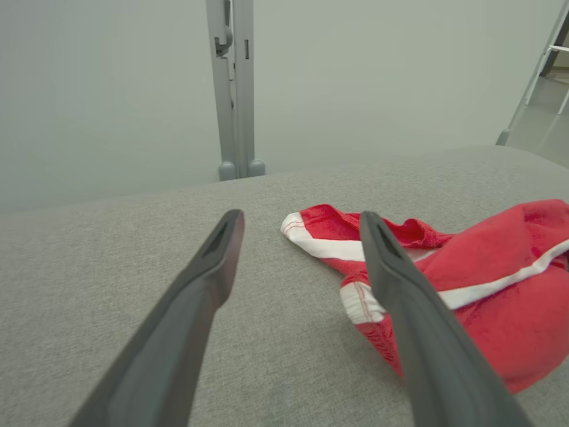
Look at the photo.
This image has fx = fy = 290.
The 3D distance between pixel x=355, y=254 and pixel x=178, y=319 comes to 0.198 m.
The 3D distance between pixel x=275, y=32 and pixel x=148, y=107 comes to 0.287 m.
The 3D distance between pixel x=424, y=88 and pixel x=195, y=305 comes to 0.849 m.
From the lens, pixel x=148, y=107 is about 0.558 m away.
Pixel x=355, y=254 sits 0.245 m from the camera.
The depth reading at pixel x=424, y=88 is 0.737 m.
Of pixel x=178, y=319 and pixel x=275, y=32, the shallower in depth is pixel x=178, y=319.
